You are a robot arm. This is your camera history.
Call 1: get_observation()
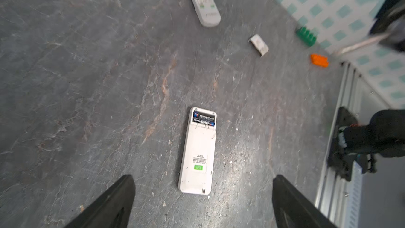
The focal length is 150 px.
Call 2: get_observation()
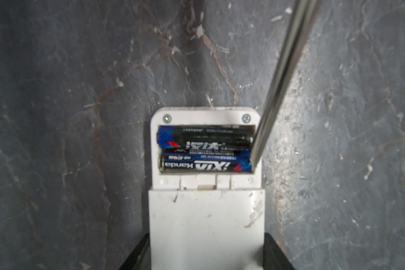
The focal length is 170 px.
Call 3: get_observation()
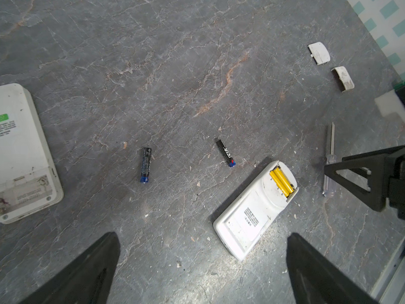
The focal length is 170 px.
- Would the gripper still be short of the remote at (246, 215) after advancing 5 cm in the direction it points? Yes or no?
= Yes.
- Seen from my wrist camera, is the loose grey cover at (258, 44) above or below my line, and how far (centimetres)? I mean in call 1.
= 1.7 up
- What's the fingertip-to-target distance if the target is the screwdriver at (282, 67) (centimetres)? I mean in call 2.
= 8.8
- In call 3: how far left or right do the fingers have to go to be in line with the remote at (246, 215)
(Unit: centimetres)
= 6.5 right
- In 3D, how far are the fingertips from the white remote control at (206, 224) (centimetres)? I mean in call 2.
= 2.3
